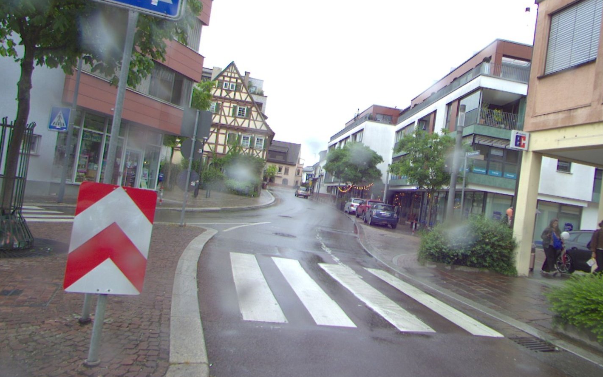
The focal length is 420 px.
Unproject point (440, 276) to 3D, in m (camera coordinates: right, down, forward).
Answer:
(3.45, 2.11, 10.14)

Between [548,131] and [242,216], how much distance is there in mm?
13182

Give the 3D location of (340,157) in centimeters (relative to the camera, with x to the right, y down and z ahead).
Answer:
(387, -298, 4103)

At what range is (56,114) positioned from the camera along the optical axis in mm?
14586

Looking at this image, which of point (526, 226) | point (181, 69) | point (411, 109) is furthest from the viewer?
point (411, 109)

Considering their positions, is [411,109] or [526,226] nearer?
[526,226]

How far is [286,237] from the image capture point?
1304cm

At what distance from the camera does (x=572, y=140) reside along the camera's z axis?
28.9 feet

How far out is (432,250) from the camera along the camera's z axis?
34.3 feet

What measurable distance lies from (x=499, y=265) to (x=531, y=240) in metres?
1.01

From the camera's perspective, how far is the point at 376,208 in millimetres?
25602

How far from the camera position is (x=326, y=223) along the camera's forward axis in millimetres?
22308

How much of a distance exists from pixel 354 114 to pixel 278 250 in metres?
44.6

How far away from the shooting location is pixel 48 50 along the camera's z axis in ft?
27.4

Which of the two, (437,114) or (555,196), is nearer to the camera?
(555,196)

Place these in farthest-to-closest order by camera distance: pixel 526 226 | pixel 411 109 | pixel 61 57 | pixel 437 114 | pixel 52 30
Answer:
pixel 411 109 → pixel 437 114 → pixel 526 226 → pixel 61 57 → pixel 52 30

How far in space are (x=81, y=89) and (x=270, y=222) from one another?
28.4 feet

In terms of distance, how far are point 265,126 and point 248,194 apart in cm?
918

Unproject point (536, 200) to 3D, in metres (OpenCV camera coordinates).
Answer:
(5.88, 0.30, 9.99)

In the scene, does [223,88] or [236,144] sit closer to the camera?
[236,144]

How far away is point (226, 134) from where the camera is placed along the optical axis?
46.1 m

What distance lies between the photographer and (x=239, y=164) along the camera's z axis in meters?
42.2

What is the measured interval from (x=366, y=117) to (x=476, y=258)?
124 ft
